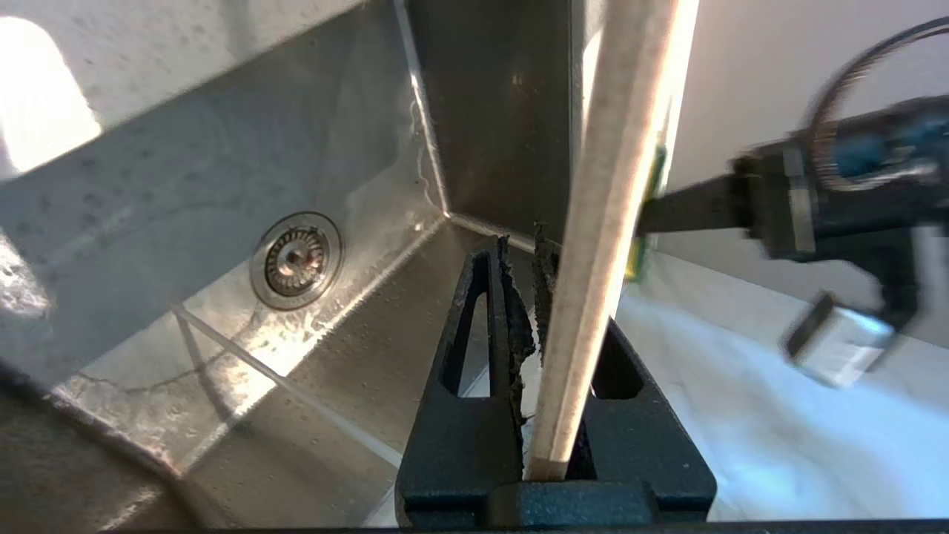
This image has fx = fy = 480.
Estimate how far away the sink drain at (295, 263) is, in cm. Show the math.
Actual size ≈ 11.4 cm
Opposite edges: (273, 307), (320, 214)
Apparent size = sqrt((320 - 273)^2 + (307 - 214)^2) = 104 px
Depth = focal length * actual size / apparent size = 480 * 11.4 / 104 = 52.6 cm
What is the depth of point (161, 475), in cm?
46.9
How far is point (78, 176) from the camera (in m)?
0.342
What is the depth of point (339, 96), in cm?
49.7
